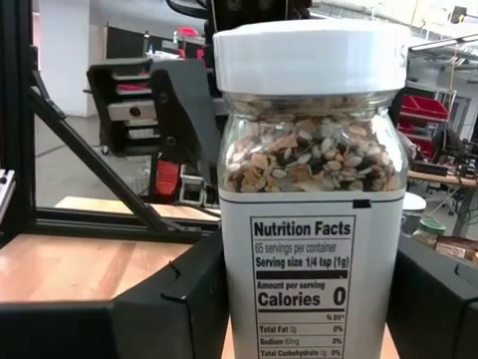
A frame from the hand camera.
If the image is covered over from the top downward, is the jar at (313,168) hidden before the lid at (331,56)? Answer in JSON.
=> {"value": "no"}
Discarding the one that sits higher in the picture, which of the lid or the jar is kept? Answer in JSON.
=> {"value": "the jar"}
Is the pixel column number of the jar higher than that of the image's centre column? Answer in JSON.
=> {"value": "yes"}
